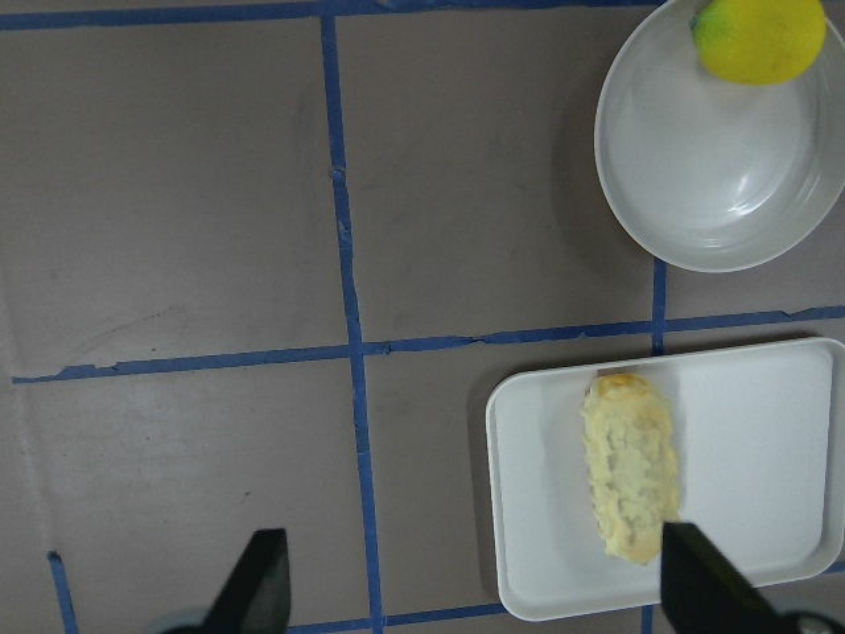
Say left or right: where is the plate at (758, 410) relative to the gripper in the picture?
right
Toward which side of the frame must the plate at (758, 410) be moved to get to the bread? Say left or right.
left
